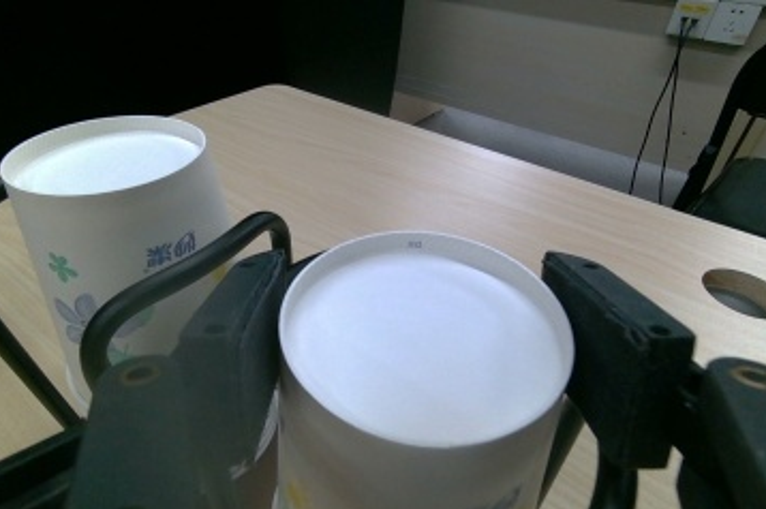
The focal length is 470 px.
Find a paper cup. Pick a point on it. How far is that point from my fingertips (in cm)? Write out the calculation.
Where the fingertips would meet: pixel (407, 291), depth ≈ 11.2 cm
Paper cup: pixel (426, 341), depth ≈ 8.0 cm
Ahead = object depth − fingertip depth = 8.0 − 11.2 = -3.2 cm
Right of the fingertips ≈ 0.1 cm
Down from the fingertips ≈ 0.6 cm
Straight-line distance = √(ahead² + right² + down²) = √((-3.2)² + 0.1² + 0.6²) = 3.3 cm
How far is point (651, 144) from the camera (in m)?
1.308
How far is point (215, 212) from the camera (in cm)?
13.9
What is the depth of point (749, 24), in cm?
105.5
